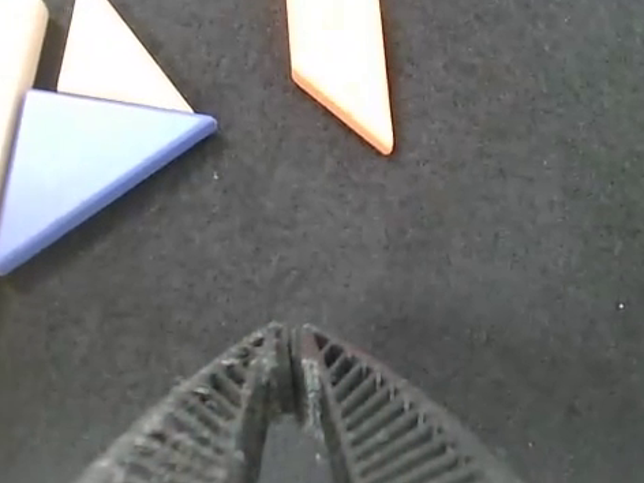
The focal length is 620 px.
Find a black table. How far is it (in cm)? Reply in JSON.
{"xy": [565, 216], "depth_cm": 17.5}
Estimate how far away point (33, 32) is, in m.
0.165
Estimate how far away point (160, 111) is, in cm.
16.0
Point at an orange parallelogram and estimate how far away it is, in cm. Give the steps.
Pixel: (340, 38)
Edge pixels: (290, 53), (383, 44)
Apparent size = sqrt((383 - 290)**2 + (53 - 44)**2) = 93 px
True size ~ 2.6 cm
Depth = focal length * true size / apparent size = 620 * 2.6 / 93 = 17.3 cm
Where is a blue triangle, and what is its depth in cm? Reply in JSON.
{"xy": [75, 168], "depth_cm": 15.6}
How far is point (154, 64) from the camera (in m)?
0.163
